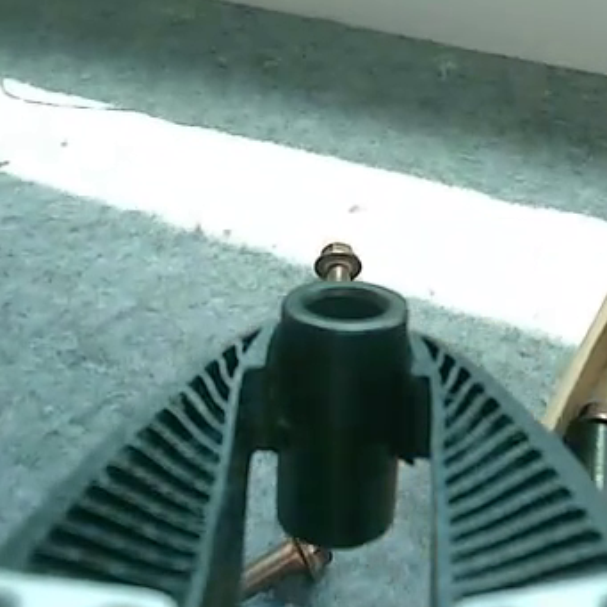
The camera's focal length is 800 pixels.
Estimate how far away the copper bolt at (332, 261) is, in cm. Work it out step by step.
Actual size ≈ 1.9 cm
Opposite edges: (315, 261), (360, 261)
Size in pixels = 360 - 315 = 45 px
Distance from the camera = focal length * actual size / size in pixels = 800 * 1.9 / 45 = 33.8 cm
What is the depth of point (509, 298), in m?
0.35
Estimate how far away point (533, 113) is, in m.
0.46
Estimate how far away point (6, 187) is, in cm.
39.2
